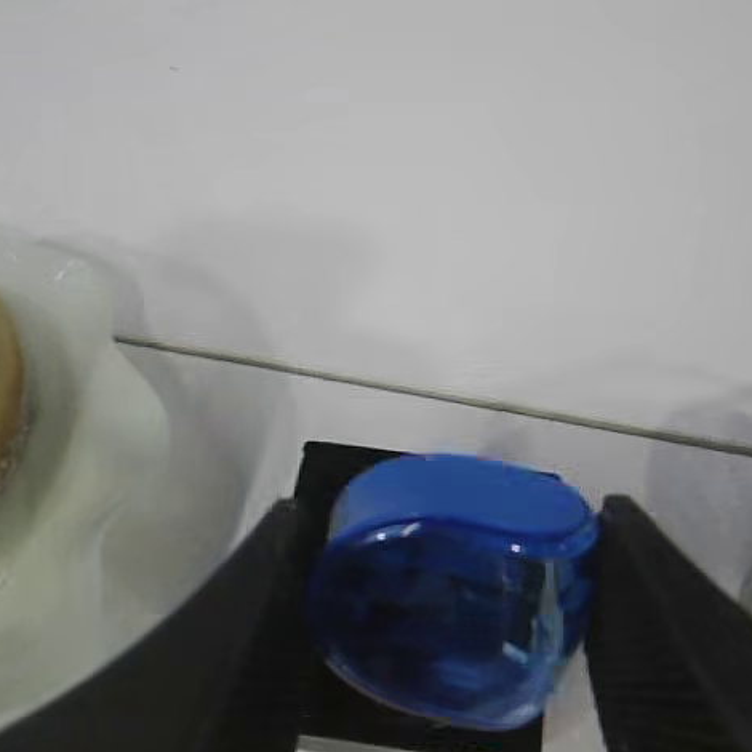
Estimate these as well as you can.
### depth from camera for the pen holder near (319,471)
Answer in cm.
21.6 centimeters.

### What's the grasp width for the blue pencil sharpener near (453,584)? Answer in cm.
3.8 centimeters.

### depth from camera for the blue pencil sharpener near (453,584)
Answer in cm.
10.6 centimeters.

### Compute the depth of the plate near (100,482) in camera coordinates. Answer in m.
0.310 meters.

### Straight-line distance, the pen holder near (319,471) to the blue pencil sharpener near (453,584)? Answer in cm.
11.6 centimeters.

